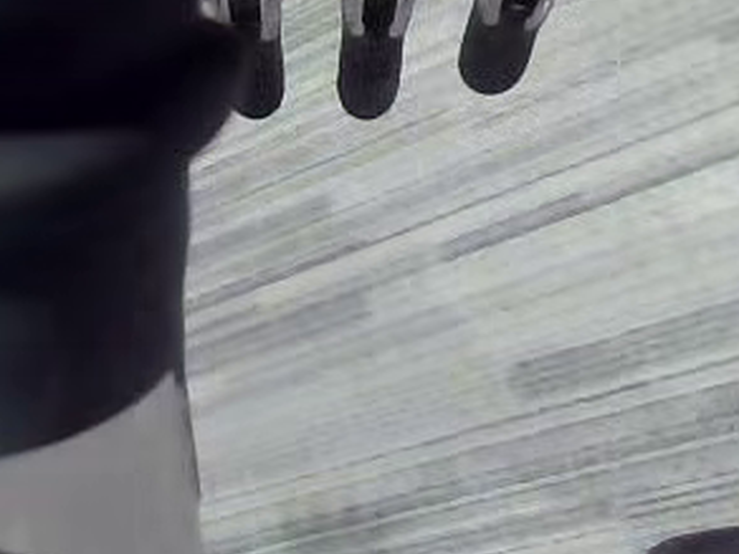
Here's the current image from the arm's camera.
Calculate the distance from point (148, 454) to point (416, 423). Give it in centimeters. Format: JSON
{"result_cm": 57.6}

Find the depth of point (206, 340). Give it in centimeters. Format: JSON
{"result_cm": 70.1}

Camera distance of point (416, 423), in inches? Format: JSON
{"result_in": 24.5}

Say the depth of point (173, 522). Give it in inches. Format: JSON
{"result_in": 2.5}

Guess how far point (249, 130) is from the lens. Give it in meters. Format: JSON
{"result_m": 0.729}

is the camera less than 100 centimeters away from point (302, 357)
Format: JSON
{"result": true}

